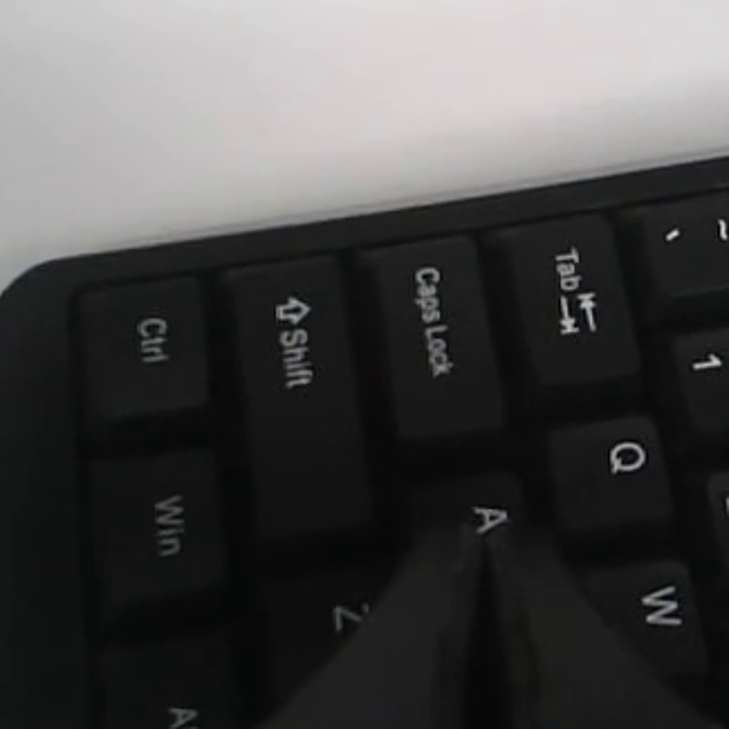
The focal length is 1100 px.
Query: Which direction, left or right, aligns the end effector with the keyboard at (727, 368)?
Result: right
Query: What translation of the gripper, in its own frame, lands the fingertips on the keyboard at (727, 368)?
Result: 3.3 centimeters to the right; 2.1 centimeters up; 3.4 centimeters forward
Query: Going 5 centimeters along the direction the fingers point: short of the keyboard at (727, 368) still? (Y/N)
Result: N
